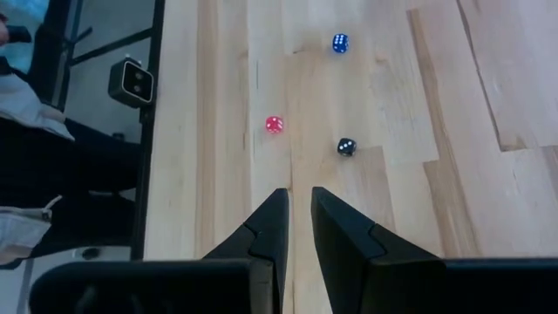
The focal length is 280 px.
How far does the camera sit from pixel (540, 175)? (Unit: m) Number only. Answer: 0.211
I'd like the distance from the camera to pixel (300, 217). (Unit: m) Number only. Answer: 0.271
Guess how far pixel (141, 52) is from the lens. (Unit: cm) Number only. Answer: 172.9
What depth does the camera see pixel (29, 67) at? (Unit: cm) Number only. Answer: 186.3
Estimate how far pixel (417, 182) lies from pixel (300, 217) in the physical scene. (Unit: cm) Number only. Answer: 10.8
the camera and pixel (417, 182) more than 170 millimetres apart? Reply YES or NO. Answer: YES
